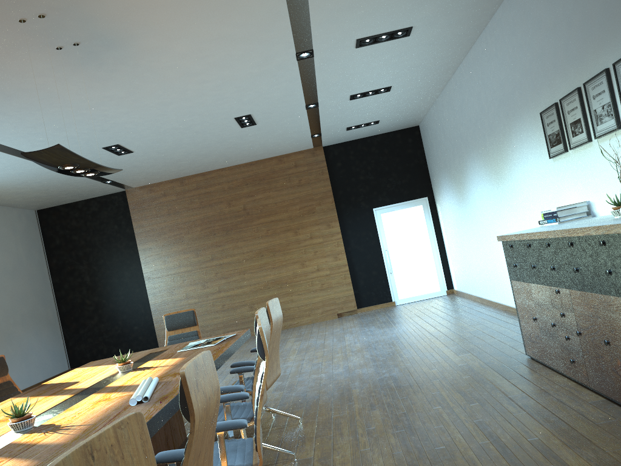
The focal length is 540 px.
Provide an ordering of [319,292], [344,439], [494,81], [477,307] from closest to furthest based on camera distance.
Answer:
[344,439] < [494,81] < [477,307] < [319,292]

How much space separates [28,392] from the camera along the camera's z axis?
177 inches

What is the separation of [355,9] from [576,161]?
258 centimetres

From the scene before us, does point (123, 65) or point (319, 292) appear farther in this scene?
point (319, 292)

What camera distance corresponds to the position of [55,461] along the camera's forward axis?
3.53 feet

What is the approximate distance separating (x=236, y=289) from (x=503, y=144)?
6.72m

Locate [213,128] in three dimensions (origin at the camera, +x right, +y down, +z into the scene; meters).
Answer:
(-1.53, -2.03, 8.48)

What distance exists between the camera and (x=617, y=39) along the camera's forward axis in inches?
157

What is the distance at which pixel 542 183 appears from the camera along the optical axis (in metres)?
5.87

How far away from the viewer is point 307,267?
458 inches

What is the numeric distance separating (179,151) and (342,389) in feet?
18.6

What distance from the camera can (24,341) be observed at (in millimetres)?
10570

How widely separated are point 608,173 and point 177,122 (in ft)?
18.5

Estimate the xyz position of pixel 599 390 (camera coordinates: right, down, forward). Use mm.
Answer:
(2069, 949, 3846)

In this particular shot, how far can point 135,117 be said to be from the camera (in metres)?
7.13

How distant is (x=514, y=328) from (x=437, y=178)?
15.9 ft

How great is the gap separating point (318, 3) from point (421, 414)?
12.4 feet

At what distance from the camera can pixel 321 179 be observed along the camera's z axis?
11610mm

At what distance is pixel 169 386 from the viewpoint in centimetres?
341

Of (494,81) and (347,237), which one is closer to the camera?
(494,81)

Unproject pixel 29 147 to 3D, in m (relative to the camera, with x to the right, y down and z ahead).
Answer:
(-3.89, -1.53, 7.43)

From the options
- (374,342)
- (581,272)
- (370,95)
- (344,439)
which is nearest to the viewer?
(581,272)
